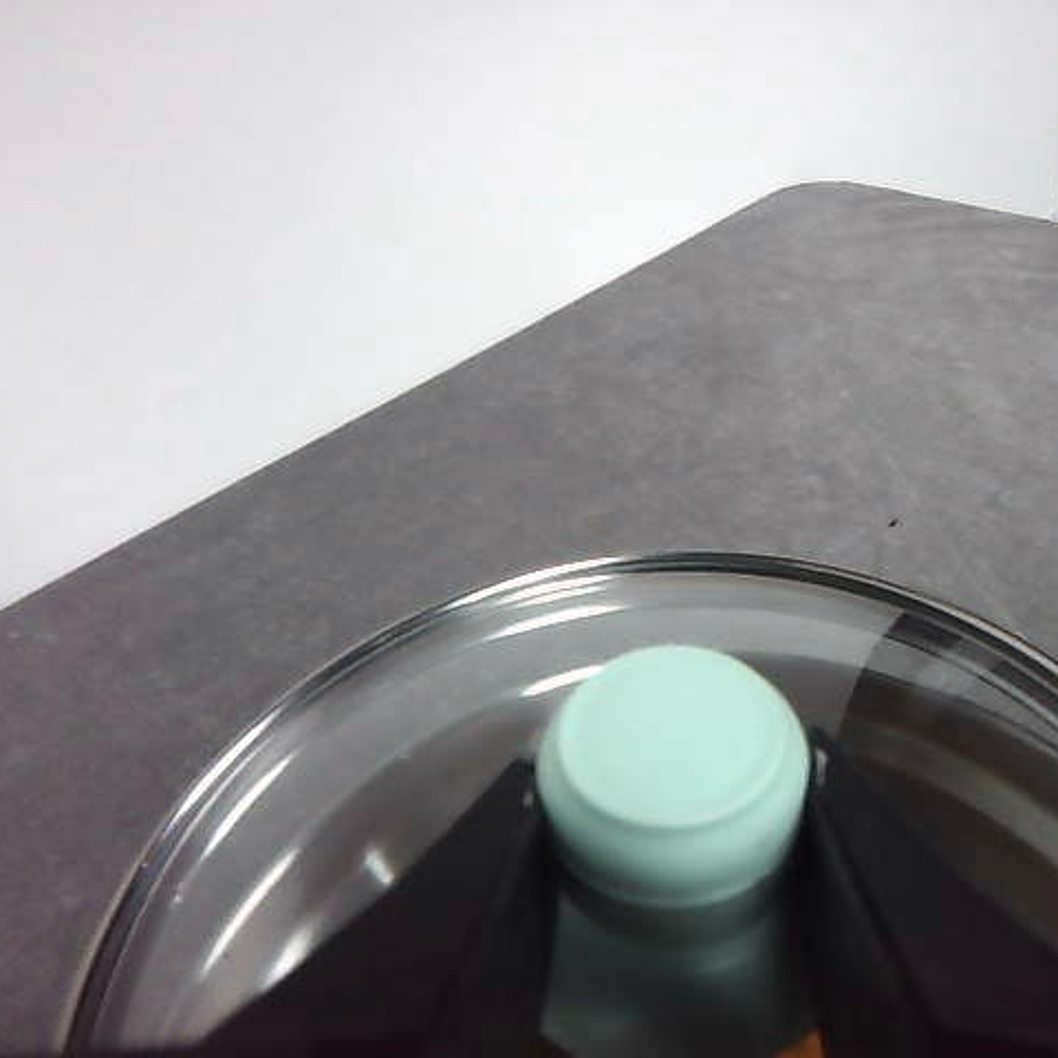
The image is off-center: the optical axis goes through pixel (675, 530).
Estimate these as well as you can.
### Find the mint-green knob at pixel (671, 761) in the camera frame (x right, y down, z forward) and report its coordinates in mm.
(0, 25, 106)

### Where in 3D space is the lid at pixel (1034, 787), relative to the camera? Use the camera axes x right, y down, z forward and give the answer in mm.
(60, 43, 167)

